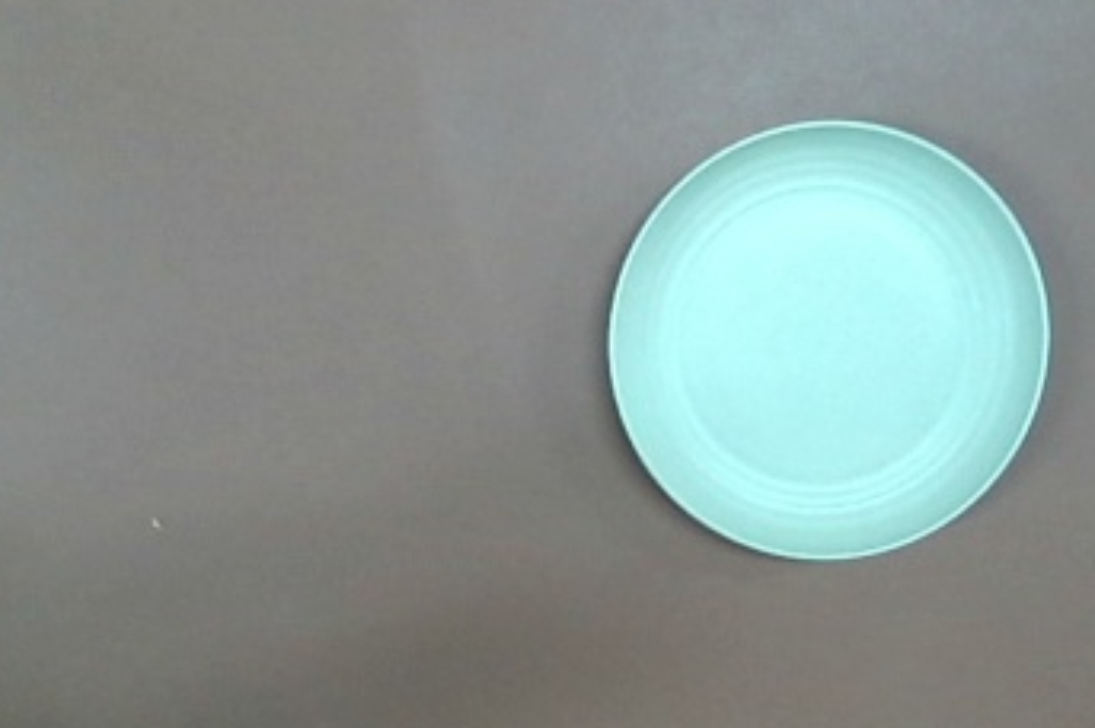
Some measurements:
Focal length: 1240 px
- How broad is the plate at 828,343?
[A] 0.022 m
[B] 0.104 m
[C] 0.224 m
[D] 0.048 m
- C
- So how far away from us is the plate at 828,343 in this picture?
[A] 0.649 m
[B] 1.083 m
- A
